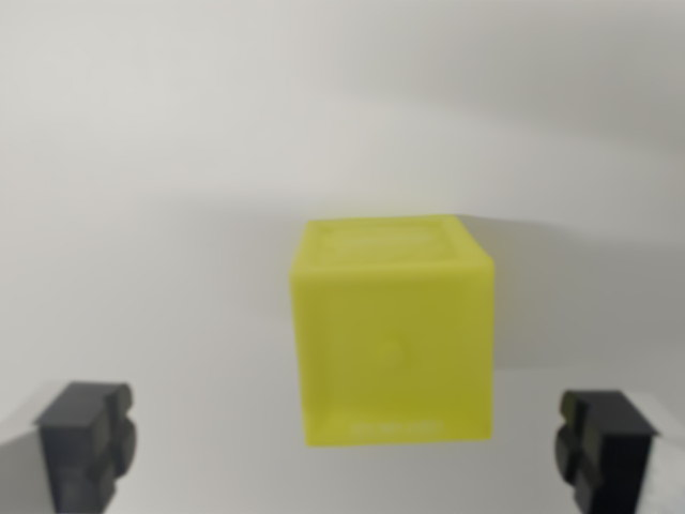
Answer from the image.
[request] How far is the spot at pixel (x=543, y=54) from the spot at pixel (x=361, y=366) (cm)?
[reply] around 11.4 centimeters
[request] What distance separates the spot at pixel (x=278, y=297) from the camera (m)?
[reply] around 0.199 meters
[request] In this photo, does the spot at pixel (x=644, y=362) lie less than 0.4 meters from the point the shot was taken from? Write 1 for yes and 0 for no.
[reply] 1
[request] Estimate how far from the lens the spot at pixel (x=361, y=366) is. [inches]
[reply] around 5.9 inches
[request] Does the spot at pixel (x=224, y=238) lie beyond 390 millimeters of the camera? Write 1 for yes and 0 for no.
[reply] 0
